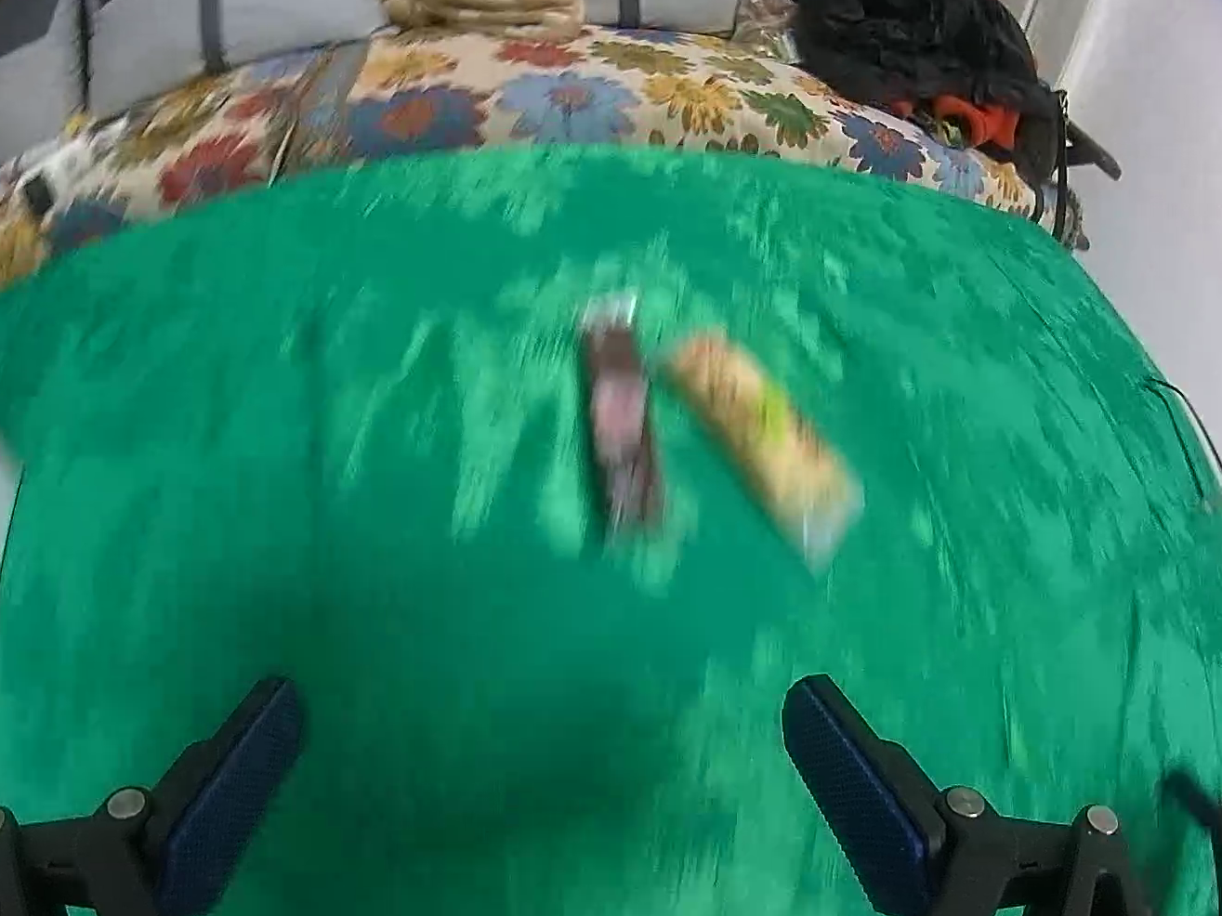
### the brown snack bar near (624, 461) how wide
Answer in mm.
22

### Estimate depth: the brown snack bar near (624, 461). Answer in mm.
190

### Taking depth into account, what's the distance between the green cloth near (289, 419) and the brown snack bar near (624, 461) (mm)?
131

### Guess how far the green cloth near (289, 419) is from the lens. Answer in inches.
8.3

